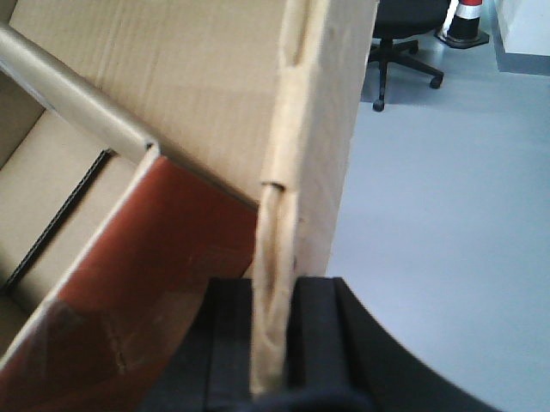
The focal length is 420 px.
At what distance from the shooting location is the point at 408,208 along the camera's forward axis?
1333 millimetres

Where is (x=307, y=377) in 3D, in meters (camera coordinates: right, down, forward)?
(0.006, 0.033, 0.077)

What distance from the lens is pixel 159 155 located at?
16.8cm

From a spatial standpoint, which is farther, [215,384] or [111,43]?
[111,43]

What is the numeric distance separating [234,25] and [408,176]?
1.209 metres

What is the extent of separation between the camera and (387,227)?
4.282 feet

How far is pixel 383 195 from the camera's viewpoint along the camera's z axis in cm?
138.7

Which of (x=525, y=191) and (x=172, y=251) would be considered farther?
(x=525, y=191)

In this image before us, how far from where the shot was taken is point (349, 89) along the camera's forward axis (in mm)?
170

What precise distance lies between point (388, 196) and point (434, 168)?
0.196 m

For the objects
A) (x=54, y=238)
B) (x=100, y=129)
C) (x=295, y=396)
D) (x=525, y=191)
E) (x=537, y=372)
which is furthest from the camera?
(x=525, y=191)

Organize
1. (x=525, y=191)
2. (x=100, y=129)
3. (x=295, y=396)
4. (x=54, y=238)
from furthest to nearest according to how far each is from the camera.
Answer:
1. (x=525, y=191)
2. (x=54, y=238)
3. (x=100, y=129)
4. (x=295, y=396)

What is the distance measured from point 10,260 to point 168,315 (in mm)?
169

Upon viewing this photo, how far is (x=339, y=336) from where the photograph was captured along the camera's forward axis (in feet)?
0.284

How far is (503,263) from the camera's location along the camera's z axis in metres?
1.188

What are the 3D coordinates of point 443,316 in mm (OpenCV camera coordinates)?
(423, 312, 1085)

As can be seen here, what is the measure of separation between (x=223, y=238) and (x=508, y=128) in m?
1.616

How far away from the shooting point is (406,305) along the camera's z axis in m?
1.108

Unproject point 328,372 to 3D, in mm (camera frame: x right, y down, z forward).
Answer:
(10, 33, 78)

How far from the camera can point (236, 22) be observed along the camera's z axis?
0.308m

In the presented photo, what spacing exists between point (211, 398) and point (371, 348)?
3.0 centimetres

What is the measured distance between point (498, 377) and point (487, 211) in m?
0.481

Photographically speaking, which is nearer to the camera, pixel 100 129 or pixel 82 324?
pixel 82 324
